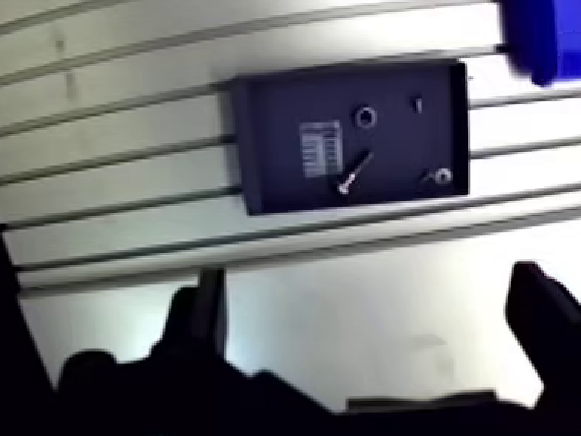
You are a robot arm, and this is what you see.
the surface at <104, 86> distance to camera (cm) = 51.9
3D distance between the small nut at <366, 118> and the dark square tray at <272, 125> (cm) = 8.7
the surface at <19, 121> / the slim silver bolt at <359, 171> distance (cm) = 33.5
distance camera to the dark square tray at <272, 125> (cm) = 53.1
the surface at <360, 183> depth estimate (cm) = 55.1
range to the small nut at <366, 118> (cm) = 52.6
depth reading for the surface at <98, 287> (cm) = 58.6
